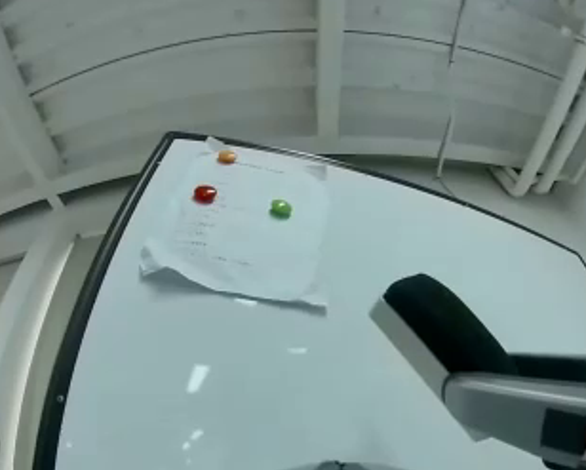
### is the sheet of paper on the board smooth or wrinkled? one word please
wrinkled

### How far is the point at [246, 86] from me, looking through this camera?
1.57 meters

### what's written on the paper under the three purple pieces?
they're not purple, they're orange, red and green, and the writing is too faint to read

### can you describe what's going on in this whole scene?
a whiteboard with a dark frame fills most of the view, with a sheet of paper and a few small shiny colored pieces on it. a black and grey gripper part or tool reaches in from the right. behind the board there's a pale ceiling with beams, and some white pipes.

